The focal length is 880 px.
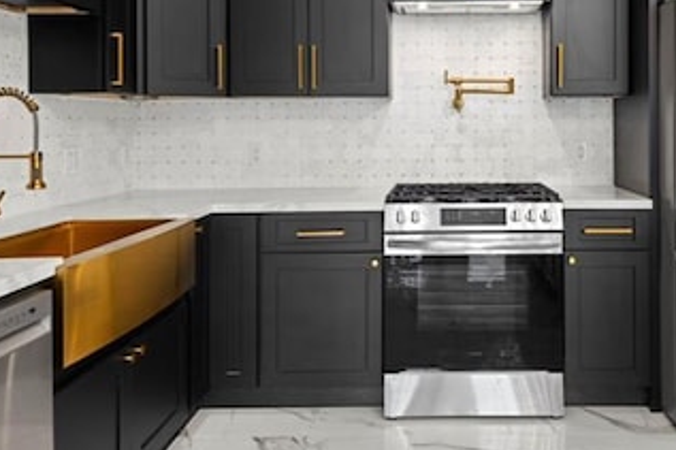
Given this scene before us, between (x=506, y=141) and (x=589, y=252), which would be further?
(x=506, y=141)

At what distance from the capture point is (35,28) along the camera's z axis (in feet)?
11.5

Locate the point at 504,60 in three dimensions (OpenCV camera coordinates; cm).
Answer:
(83, -82, 427)

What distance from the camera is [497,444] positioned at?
336cm

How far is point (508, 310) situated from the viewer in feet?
11.9

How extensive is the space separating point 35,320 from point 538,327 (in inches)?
84.3

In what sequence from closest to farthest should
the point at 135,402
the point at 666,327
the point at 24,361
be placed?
the point at 24,361 < the point at 135,402 < the point at 666,327

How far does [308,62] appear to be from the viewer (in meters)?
4.04

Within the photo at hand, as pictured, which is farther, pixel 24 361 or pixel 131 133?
pixel 131 133

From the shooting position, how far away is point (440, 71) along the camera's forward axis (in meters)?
4.33

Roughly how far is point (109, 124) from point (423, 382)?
189 cm

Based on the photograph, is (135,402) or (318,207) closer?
(135,402)

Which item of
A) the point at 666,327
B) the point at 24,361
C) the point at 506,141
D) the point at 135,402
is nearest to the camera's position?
the point at 24,361

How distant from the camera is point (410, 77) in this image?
4359 millimetres

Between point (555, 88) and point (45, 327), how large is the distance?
99.1 inches

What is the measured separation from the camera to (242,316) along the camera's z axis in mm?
3844

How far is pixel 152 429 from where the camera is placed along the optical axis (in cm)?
314

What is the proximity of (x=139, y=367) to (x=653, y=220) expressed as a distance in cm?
208

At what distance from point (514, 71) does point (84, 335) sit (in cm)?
260

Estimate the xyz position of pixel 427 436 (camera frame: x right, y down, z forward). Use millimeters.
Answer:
(356, 823, 3489)

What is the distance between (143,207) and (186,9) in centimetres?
89

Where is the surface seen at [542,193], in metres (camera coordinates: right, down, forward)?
(0.89, -0.14, 3.77)

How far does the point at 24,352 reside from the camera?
208 centimetres
